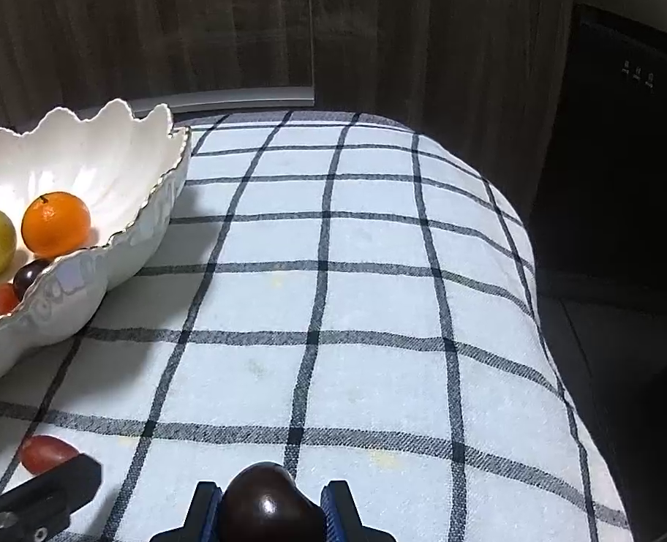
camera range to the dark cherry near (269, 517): 92 mm
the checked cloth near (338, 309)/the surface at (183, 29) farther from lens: the surface at (183, 29)
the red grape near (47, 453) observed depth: 134 mm
